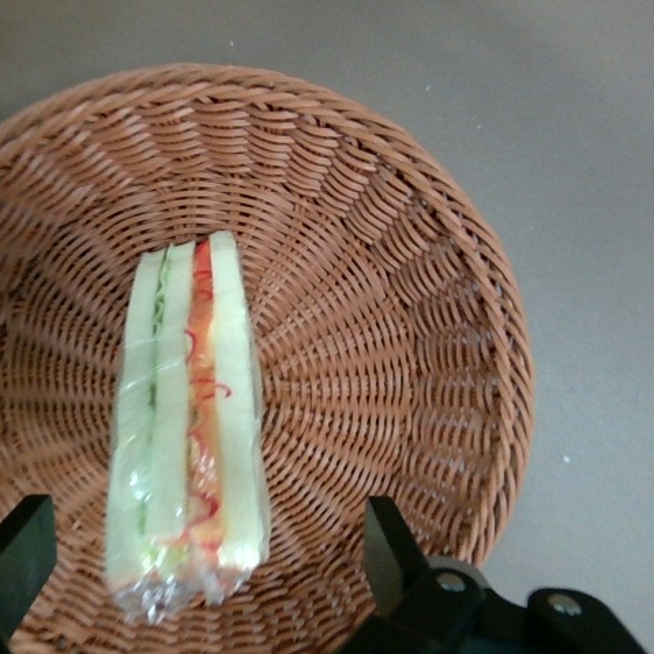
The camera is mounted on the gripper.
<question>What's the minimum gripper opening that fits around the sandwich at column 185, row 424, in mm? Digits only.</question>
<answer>54</answer>
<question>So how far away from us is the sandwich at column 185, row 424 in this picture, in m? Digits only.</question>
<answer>0.184</answer>
